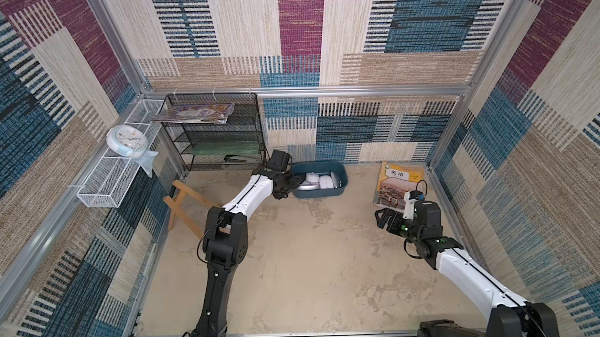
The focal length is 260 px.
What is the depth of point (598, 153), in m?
0.57
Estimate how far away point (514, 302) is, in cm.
44.6
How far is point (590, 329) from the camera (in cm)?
60.4
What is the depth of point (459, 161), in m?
1.06
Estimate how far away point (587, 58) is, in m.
0.59
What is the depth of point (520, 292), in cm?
78.9
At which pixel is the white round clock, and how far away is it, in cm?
(128, 140), 76.2 cm
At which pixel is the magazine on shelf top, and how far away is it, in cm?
(194, 111), 91.8 cm
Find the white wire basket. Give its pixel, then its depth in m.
(131, 139), 0.767 m
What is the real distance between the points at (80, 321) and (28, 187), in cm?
37.0
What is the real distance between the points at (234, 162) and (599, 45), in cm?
108.1
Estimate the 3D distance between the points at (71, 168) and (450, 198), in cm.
133.7
